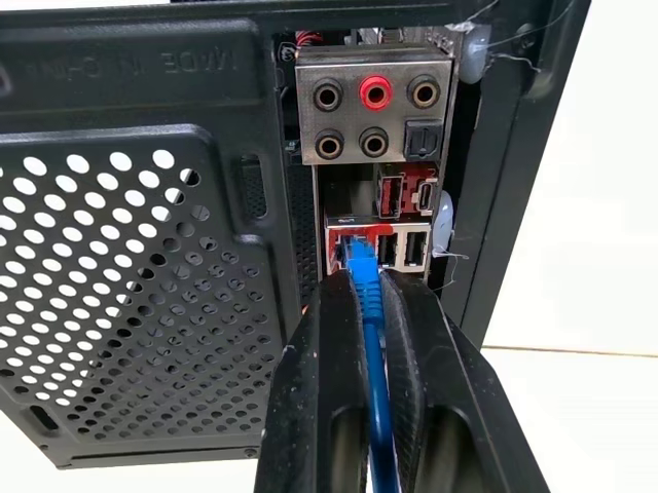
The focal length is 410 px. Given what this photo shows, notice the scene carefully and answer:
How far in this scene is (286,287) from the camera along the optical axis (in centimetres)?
13.3

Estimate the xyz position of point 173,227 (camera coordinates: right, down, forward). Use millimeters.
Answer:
(-43, -5, 115)

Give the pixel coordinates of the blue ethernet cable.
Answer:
(371, 339)

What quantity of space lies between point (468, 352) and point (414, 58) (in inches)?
2.77

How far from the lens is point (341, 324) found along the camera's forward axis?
0.070 m

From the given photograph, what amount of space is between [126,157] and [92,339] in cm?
7.2

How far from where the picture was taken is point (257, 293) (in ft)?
0.435

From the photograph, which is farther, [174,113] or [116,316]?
[116,316]

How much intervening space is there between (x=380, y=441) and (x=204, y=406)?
114 millimetres

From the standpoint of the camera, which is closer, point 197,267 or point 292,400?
point 292,400

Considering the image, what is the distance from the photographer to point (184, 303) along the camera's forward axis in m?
0.132

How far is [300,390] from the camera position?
0.061 m

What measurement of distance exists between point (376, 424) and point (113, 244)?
90mm

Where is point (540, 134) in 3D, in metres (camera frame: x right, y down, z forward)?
(0.059, -0.030, 0.109)

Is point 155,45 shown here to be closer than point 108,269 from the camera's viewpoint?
Yes

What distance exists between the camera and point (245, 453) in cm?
18.5

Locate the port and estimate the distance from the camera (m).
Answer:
[337, 248], 0.124 m

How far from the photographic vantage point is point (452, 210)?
0.122m

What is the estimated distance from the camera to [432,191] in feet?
0.377
